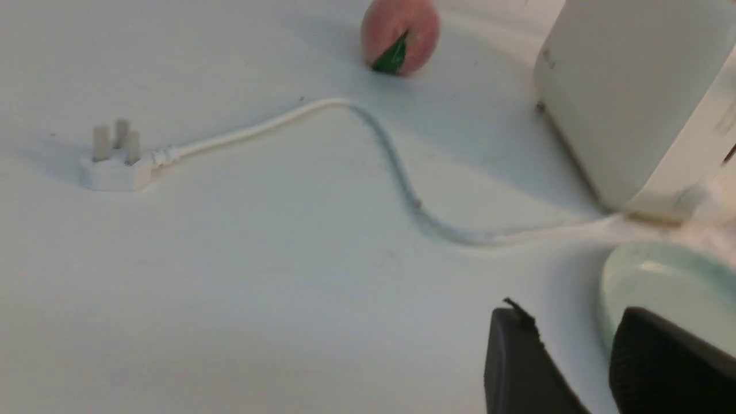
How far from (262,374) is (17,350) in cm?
9.8

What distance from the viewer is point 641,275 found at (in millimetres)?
390

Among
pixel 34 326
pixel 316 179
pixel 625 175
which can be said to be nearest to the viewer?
pixel 34 326

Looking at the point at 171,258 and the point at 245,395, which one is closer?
the point at 245,395

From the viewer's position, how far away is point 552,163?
0.492 meters

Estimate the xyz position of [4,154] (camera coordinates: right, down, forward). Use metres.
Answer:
(-0.203, -0.033, 0.289)

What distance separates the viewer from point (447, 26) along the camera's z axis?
693mm

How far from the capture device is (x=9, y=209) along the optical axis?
0.260 meters

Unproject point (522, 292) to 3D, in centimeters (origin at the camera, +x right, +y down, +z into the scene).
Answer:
(9.8, 5.1, 33.7)

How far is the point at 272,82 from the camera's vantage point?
441mm

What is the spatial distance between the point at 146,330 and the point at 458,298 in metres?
0.173

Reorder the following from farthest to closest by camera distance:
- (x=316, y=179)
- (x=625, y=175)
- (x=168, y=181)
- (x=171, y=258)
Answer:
(x=625, y=175), (x=316, y=179), (x=168, y=181), (x=171, y=258)

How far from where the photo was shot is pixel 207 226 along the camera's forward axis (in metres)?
0.292

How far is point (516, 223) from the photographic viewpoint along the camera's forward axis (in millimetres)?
396

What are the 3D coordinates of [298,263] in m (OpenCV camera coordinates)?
(-0.041, 0.028, 0.293)

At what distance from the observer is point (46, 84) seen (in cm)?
35.0

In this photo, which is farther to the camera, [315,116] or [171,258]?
[315,116]

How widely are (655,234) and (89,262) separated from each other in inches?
16.58

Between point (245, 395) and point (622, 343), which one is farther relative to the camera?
point (245, 395)

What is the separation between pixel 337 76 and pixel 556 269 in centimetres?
26.3

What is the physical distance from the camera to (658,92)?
1.257ft

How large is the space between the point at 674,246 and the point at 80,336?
40.7 centimetres

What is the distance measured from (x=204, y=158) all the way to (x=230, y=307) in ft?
0.401
